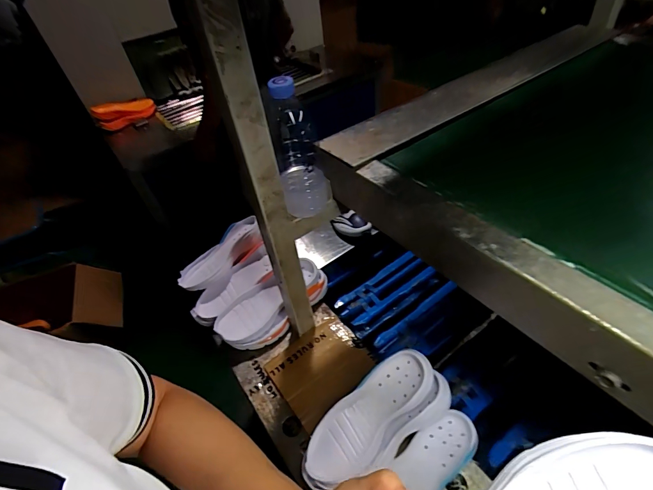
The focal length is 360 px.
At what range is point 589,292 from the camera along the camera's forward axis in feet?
1.006

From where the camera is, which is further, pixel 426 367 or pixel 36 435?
pixel 426 367

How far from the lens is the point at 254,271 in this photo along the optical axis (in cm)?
81.4

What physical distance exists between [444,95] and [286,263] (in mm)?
386

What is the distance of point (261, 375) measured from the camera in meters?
0.696

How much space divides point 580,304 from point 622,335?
35 millimetres

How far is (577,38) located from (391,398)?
2.552ft

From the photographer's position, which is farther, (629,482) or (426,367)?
(426,367)

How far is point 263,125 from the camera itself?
0.439 metres

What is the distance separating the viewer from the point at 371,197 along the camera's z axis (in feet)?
1.564

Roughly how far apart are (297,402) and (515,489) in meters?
0.484

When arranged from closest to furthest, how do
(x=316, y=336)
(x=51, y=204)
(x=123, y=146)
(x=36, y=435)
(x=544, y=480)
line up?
1. (x=36, y=435)
2. (x=544, y=480)
3. (x=316, y=336)
4. (x=123, y=146)
5. (x=51, y=204)

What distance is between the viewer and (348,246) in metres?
0.899

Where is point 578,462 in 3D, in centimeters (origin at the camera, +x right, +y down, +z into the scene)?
(15.4, 13.3, 21.5)

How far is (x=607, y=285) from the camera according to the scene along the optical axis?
311 millimetres

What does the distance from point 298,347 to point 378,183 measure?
403 millimetres

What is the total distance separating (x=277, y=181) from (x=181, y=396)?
0.283 meters

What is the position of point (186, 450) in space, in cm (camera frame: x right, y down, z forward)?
(-12.9, 19.0, 33.0)

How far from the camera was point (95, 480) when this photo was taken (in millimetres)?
205

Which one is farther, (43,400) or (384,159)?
(384,159)

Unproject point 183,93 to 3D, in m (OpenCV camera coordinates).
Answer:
(-0.711, -0.755, 1.807)

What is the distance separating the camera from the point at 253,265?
32.06 inches

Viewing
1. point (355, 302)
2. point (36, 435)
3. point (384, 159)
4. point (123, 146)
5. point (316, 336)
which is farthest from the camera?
point (123, 146)
